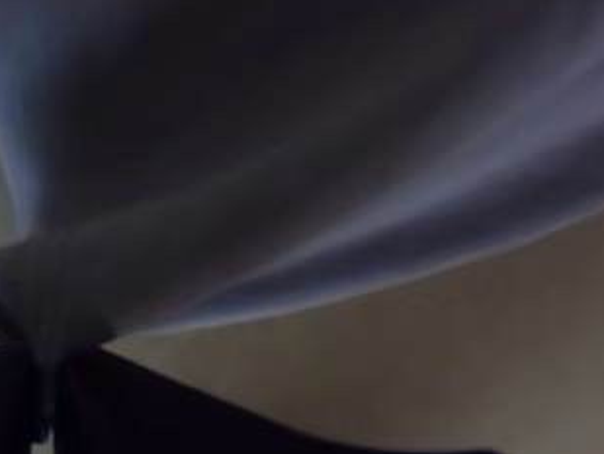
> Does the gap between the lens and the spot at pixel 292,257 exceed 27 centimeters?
No.
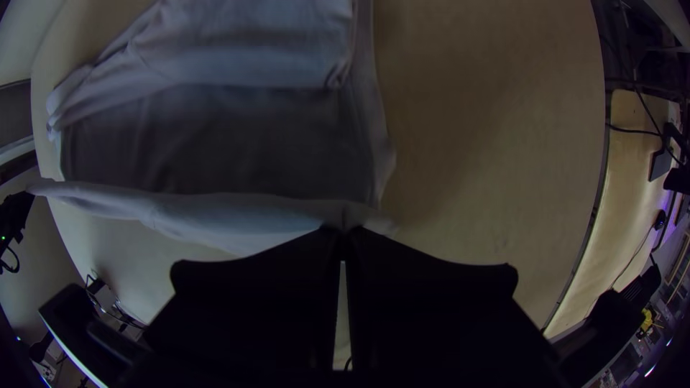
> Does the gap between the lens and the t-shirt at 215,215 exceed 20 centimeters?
No.
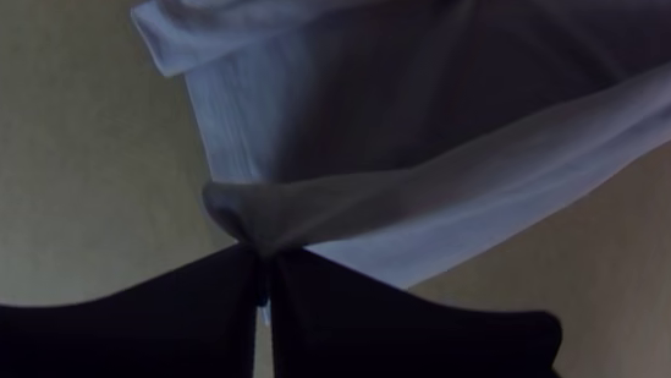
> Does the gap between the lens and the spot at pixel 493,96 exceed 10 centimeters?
Yes.
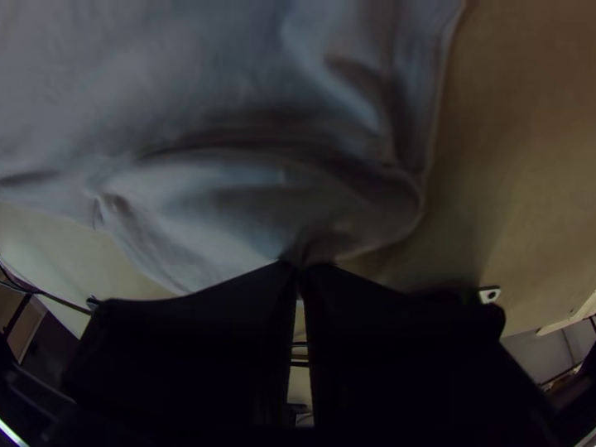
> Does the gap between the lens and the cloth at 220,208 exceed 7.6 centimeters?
Yes.
